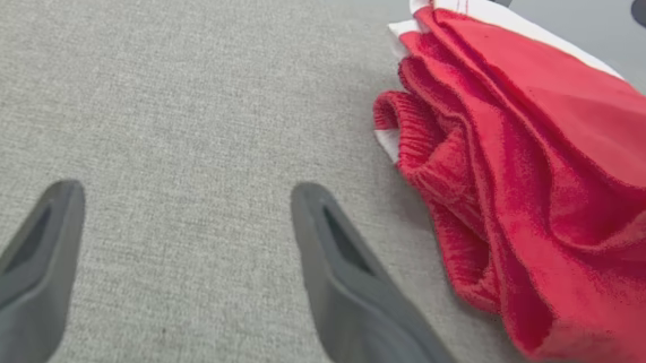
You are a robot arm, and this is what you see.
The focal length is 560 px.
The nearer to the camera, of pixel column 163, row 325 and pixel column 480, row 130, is pixel column 163, row 325.
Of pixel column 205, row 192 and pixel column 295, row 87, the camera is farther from pixel column 295, row 87.
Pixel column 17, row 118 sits 197 mm from the camera.
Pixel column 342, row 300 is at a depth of 82 mm.
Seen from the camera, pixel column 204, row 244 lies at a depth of 182 mm.
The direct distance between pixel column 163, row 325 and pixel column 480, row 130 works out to 117 mm.
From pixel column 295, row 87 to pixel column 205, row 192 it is 91 mm.
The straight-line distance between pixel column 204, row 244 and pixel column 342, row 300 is 109 mm.
